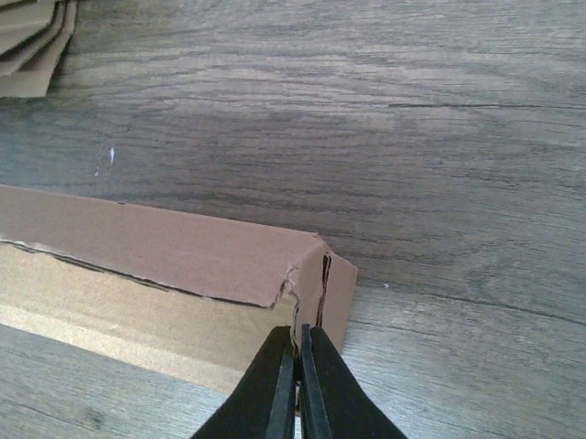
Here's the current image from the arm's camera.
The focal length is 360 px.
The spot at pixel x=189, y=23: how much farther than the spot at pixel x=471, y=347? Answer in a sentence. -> The difference in camera distance, the spot at pixel x=189, y=23 minus the spot at pixel x=471, y=347, is 7.0 cm.
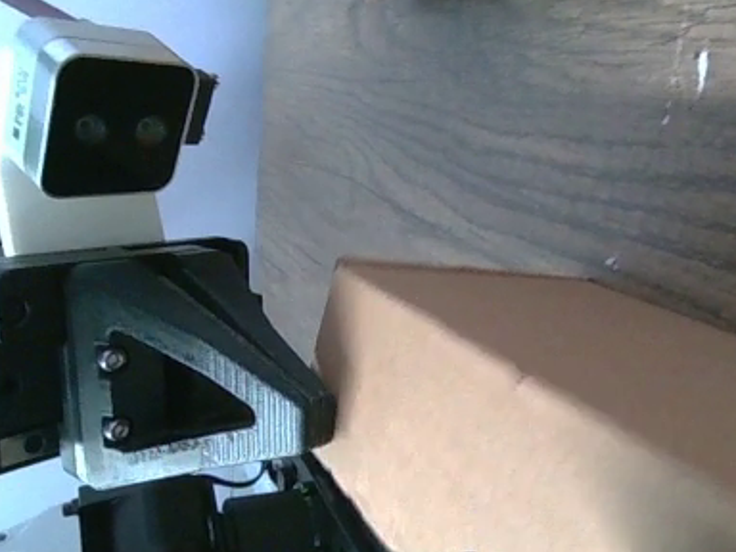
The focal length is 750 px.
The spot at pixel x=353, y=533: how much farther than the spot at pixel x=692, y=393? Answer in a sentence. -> The difference in camera distance, the spot at pixel x=353, y=533 minus the spot at pixel x=692, y=393, is 31.4 cm.
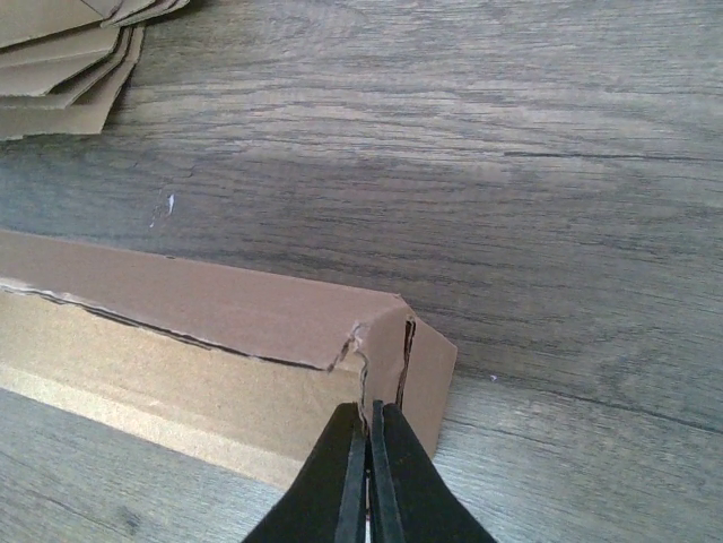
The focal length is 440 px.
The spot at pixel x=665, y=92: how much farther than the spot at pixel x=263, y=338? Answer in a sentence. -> The difference in camera distance, the spot at pixel x=665, y=92 minus the spot at pixel x=263, y=338, is 9.6 cm.
